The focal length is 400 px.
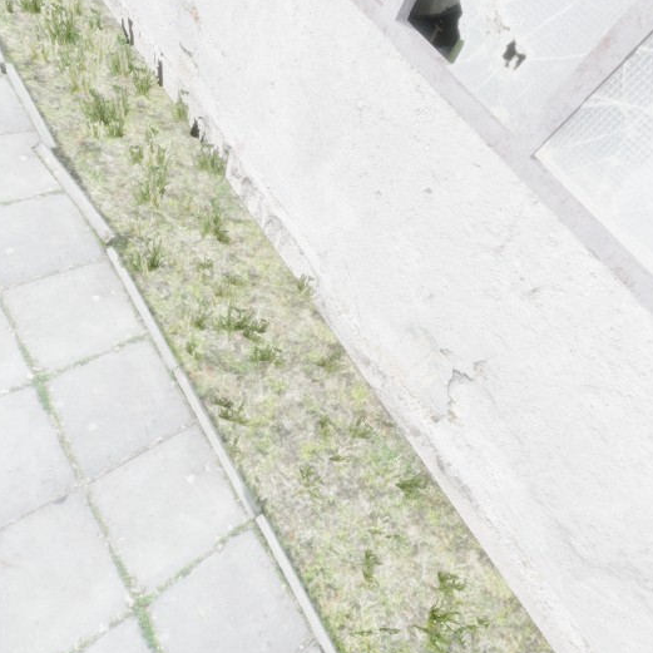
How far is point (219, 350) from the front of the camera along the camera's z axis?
414 cm

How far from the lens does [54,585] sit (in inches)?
115

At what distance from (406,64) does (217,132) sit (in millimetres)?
3041

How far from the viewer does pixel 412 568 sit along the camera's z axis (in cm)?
390

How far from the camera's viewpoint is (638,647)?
3.26m

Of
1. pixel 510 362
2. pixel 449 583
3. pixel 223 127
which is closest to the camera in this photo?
pixel 510 362

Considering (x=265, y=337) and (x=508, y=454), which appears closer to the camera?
(x=508, y=454)

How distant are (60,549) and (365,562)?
2497 mm

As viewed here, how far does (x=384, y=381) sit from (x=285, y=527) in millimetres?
1700

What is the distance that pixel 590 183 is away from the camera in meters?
8.49

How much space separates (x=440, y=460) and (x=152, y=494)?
272 cm

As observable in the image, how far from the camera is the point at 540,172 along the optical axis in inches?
93.2

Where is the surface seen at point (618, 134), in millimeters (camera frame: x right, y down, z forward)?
(7389, -4892, 10255)

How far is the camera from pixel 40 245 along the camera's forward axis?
12.9 ft

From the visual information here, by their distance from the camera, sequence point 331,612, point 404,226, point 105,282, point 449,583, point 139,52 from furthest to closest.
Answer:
point 139,52 > point 105,282 > point 449,583 > point 331,612 > point 404,226

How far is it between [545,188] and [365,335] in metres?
2.27

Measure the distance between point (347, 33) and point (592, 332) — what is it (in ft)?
8.82

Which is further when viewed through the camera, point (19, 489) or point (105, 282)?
point (105, 282)

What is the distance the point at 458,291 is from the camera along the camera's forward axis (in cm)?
313

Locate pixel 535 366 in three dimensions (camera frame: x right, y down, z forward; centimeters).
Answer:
(146, 27, 290)

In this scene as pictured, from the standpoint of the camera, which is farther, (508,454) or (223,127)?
(223,127)

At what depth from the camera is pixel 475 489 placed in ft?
12.9

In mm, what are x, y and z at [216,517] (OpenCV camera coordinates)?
(-951, 1621, 3488)
